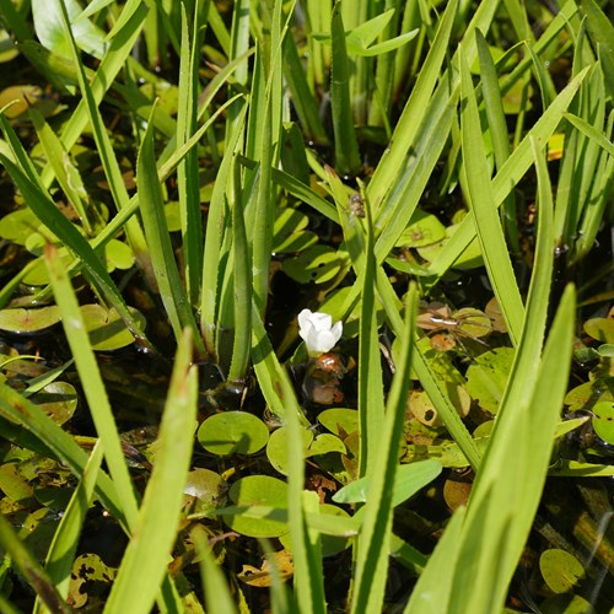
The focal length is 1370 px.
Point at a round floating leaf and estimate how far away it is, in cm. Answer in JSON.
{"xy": [232, 434], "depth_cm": 79.6}
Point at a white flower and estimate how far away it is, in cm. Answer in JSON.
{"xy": [318, 332], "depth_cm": 80.9}
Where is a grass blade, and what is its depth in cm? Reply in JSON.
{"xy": [488, 210], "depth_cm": 73.1}
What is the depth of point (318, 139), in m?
0.985
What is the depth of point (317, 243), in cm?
93.9
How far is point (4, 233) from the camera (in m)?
0.916
